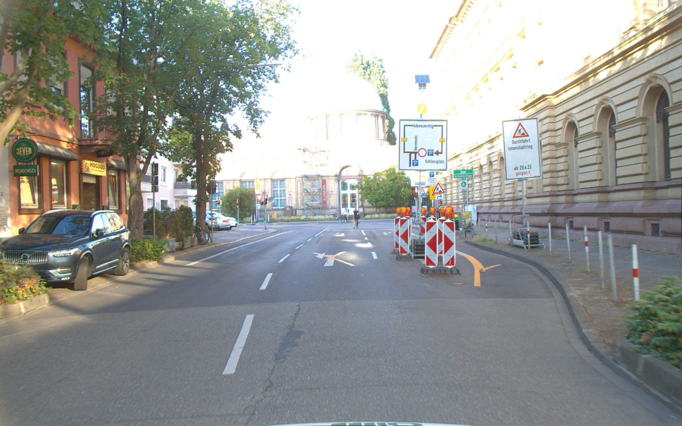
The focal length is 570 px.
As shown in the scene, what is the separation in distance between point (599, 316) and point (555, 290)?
3.11 meters

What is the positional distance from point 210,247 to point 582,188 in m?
16.5

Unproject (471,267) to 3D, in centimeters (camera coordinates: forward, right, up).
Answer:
(1477, 321, -142)

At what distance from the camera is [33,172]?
18253 millimetres

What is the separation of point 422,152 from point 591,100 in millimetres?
6659

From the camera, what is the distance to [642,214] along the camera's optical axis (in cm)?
1672

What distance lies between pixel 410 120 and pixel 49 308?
38.9 ft

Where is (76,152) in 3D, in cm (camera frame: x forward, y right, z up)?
(2278, -1071, 217)

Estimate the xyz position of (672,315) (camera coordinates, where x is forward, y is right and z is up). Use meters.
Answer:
(4.73, 2.69, -0.83)

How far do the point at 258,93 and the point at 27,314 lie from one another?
19.2 m

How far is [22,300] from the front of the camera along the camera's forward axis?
10.3 meters

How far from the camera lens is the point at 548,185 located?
78.9 feet

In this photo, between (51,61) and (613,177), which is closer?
(51,61)

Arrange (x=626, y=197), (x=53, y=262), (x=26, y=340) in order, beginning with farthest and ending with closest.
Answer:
(x=626, y=197)
(x=53, y=262)
(x=26, y=340)

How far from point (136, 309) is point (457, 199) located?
4305 centimetres

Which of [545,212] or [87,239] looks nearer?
[87,239]

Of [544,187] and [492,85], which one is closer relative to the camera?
[544,187]

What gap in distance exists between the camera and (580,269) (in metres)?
12.7

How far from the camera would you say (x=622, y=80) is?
1774 centimetres

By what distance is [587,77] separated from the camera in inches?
797

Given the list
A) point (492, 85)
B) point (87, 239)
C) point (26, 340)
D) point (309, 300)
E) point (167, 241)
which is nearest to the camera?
point (26, 340)

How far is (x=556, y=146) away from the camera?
917 inches

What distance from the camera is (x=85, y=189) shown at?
24.6m
